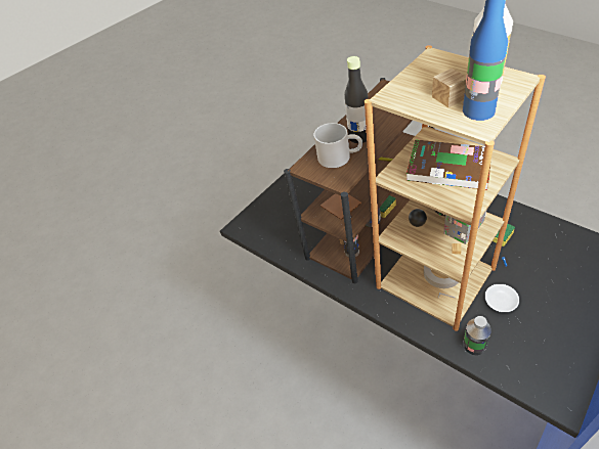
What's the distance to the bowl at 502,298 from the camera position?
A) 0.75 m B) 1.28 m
B) 1.28 m
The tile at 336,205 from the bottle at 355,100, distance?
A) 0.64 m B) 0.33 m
B) 0.33 m
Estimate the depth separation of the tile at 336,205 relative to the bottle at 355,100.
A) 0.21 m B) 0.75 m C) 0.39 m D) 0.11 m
A) 0.21 m
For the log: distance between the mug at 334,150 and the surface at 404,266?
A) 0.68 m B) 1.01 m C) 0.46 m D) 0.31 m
C) 0.46 m
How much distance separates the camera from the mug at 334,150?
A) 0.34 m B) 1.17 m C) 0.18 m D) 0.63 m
B) 1.17 m
